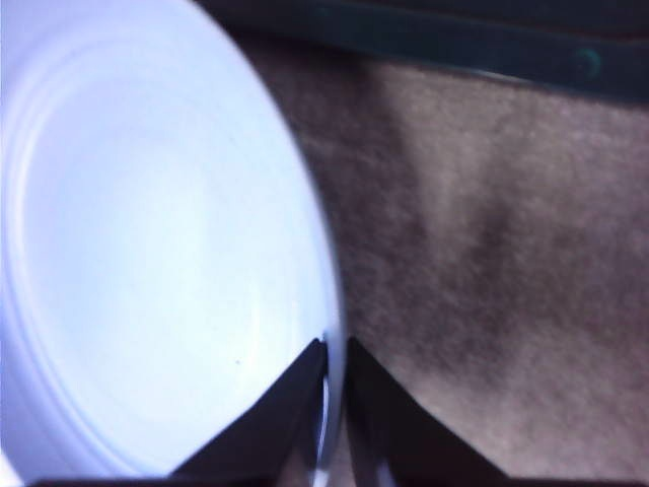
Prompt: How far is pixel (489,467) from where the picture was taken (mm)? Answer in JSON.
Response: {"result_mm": 68}

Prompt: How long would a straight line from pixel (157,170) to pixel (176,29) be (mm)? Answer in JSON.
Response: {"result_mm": 42}

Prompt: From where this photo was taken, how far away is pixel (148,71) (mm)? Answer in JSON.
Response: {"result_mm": 137}

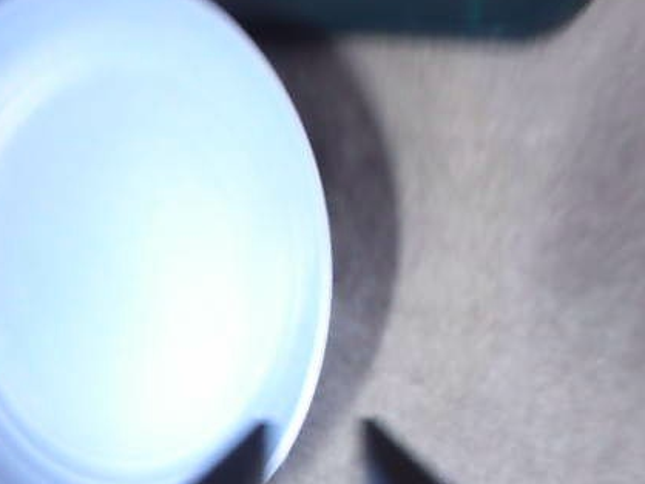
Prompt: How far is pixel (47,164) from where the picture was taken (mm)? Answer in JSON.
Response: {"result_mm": 260}

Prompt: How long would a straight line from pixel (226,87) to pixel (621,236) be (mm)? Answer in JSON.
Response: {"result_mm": 125}

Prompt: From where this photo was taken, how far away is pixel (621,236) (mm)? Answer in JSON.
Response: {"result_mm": 179}

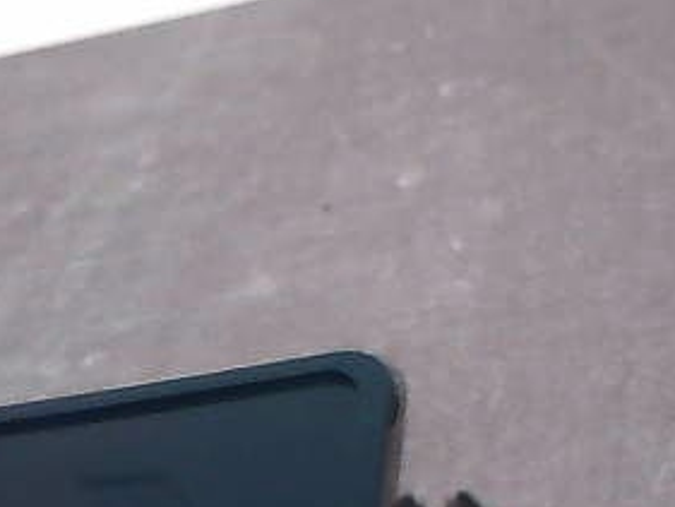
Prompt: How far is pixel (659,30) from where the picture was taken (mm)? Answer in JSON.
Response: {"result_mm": 543}

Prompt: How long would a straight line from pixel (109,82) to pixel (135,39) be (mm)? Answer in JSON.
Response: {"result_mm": 61}

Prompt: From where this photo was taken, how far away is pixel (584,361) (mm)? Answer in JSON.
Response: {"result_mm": 368}

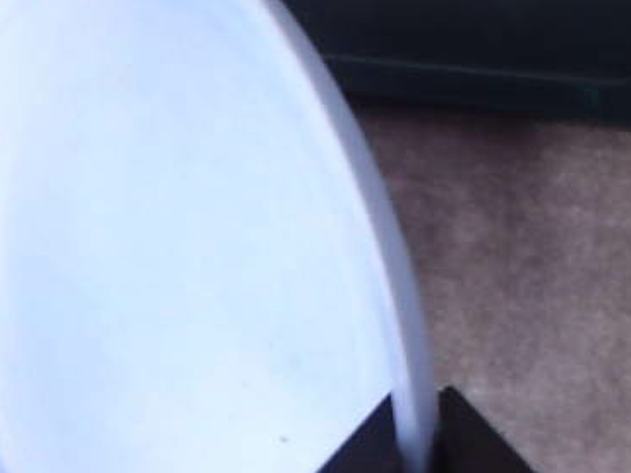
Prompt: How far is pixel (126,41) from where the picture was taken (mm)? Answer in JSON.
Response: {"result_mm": 155}

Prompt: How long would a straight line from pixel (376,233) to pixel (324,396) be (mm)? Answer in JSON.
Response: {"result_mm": 52}

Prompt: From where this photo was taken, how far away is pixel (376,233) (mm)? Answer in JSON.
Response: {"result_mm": 97}

